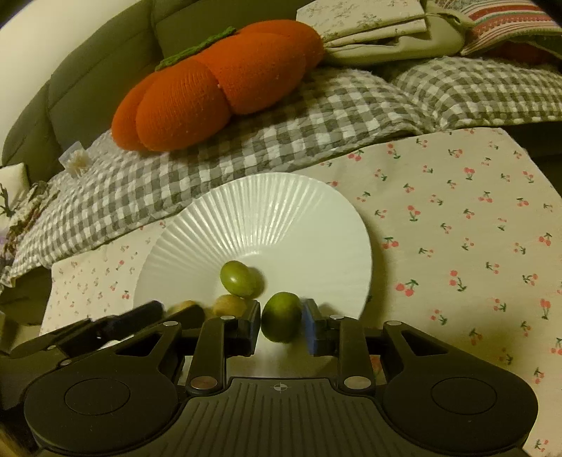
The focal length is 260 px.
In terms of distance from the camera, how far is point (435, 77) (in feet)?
0.963

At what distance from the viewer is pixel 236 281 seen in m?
0.215

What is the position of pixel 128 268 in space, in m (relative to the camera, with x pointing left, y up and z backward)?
(0.213, -0.035, -0.318)

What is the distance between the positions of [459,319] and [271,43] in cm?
35.1

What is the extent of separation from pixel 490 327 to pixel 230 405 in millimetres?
195

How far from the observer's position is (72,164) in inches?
18.54

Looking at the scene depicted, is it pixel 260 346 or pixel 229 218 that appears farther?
pixel 229 218

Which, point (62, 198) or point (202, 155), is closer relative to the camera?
point (202, 155)

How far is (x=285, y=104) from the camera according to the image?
0.325 metres

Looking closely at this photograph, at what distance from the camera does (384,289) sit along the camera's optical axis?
196 millimetres

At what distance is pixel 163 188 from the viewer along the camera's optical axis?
0.334m

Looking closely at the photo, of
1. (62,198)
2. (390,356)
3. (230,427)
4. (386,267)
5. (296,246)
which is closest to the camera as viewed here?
(230,427)

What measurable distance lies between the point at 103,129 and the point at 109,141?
220 mm

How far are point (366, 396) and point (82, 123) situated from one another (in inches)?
44.46

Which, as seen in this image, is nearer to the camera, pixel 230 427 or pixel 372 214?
pixel 230 427

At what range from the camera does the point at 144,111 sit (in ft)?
0.902

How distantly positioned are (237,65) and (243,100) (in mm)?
46

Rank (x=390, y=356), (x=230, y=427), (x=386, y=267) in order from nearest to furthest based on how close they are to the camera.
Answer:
1. (x=230, y=427)
2. (x=390, y=356)
3. (x=386, y=267)

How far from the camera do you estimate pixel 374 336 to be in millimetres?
87

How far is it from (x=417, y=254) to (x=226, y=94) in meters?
0.269

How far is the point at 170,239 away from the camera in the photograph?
261 mm

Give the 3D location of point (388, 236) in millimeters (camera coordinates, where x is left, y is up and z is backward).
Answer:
(-96, 7, -223)

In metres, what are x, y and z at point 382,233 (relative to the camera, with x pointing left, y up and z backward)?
(-0.091, 0.009, -0.227)
